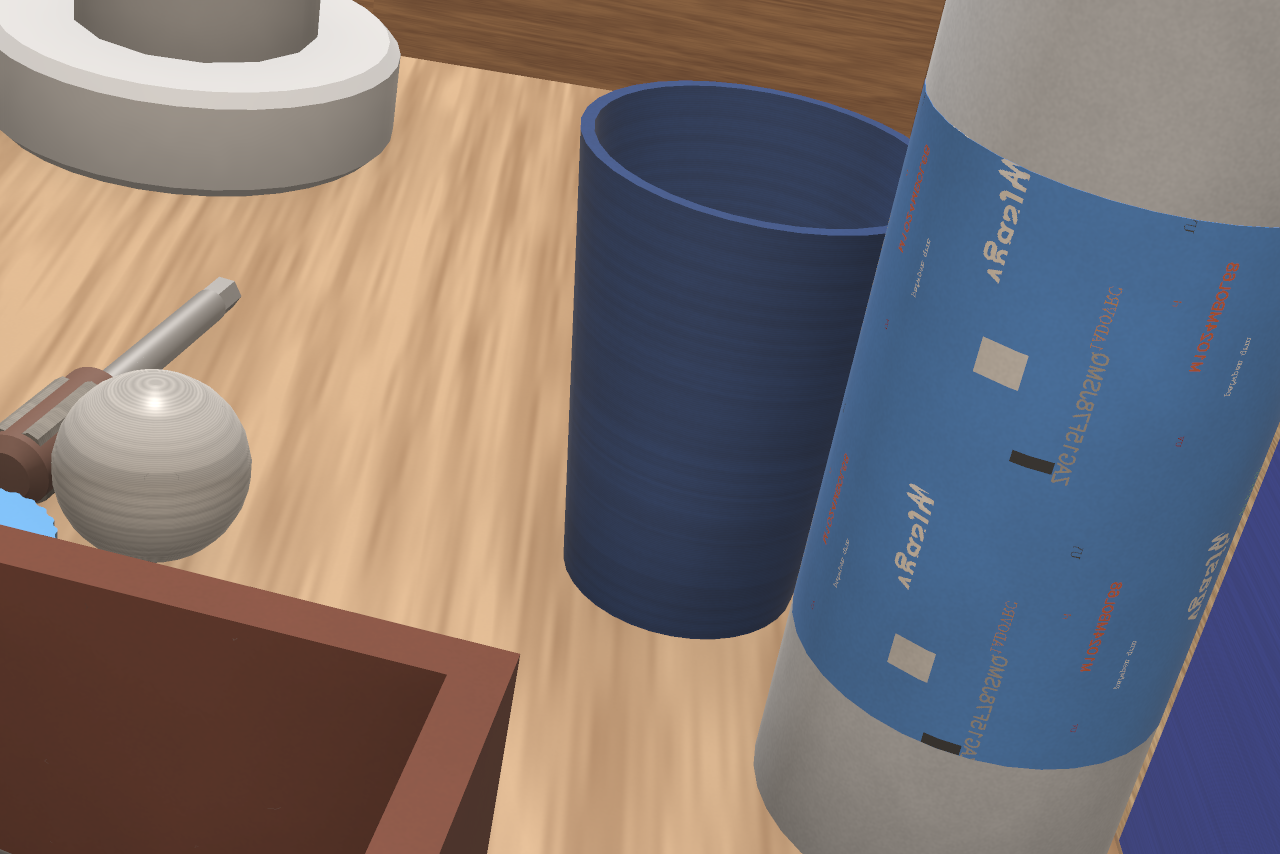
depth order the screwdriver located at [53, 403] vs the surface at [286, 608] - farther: the screwdriver located at [53, 403]
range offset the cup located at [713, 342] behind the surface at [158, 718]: 0.081 metres
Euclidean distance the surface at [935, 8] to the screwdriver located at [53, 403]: 0.921 metres
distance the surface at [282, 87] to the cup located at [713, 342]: 0.254 metres
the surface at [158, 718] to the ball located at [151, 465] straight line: 0.105 metres
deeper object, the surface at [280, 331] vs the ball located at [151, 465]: the surface at [280, 331]
